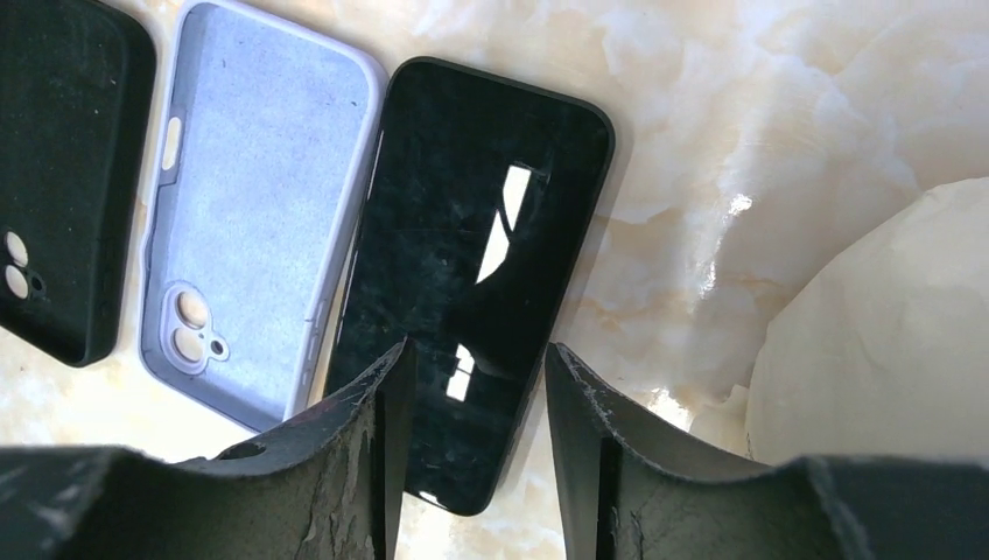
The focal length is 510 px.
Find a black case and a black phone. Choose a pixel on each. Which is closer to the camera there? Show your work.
Black case: pixel (77, 51), depth ≈ 18.5 cm
Black phone: pixel (496, 148), depth ≈ 15.1 cm
Depths: 15.1 < 18.5
Closer: black phone
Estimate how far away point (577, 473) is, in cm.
9.5
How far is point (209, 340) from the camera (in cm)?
20.6
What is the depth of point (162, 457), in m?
0.237
